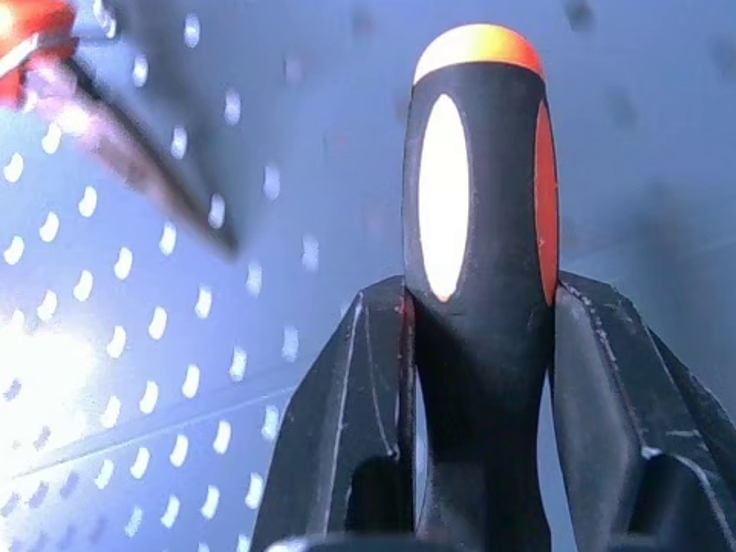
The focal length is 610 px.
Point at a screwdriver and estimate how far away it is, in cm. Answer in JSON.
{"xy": [481, 172], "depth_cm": 8.7}
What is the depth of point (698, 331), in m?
0.14
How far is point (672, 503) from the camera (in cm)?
6.3
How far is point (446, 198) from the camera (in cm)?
8.8
